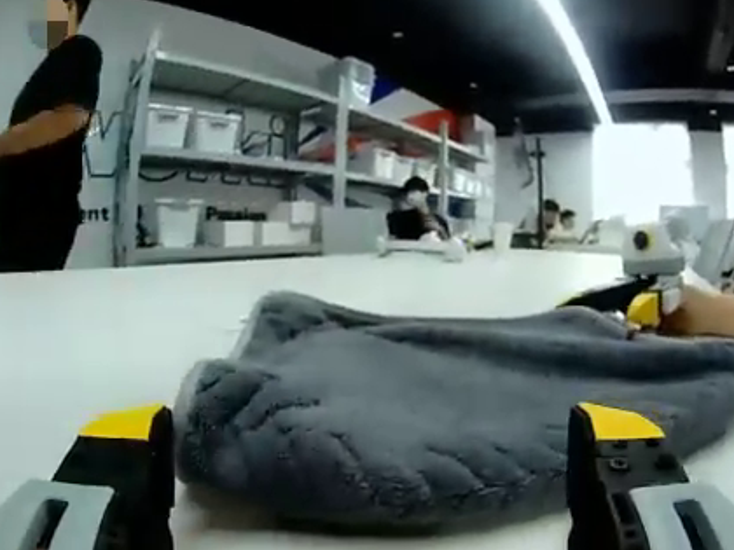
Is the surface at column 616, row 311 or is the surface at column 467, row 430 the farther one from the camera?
surface at column 616, row 311
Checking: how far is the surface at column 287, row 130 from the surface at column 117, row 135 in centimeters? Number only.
152
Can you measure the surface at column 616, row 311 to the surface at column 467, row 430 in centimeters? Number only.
33
